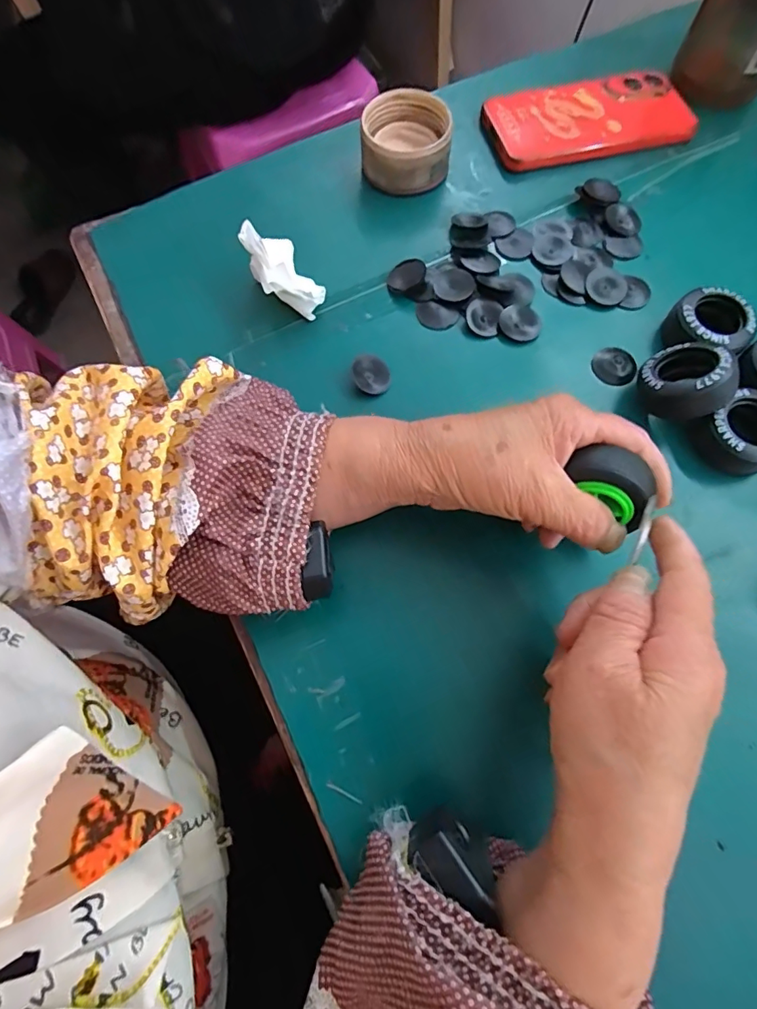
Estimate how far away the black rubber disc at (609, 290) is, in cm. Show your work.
Edges: (584, 286), (628, 286)
True size ≈ 3.0 cm
Size in pixels = 628 - 584 = 44 px
Focal length ≈ 480 px
Depth = focal length · true size / size in pixels = 480 · 3.0 / 44 = 32.7 cm
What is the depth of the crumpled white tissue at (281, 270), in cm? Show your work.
Edges: (244, 220), (314, 319)
True size ≈ 8.1 cm
Size in pixels = √((314 - 244)² + (319 - 220)²) = 121 px
Depth = focal length · true size / size in pixels = 480 · 8.1 / 121 = 32.1 cm
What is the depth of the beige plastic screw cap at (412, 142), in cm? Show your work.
Edges: (406, 88), (406, 196)
True size ≈ 8.2 cm
Size in pixels = 196 - 88 = 108 px
Depth = focal length · true size / size in pixels = 480 · 8.2 / 108 = 36.4 cm
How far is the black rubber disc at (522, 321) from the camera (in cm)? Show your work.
Edges: (498, 324), (541, 324)
True size ≈ 2.9 cm
Size in pixels = 541 - 498 = 43 px
Depth = focal length · true size / size in pixels = 480 · 2.9 / 43 = 32.4 cm
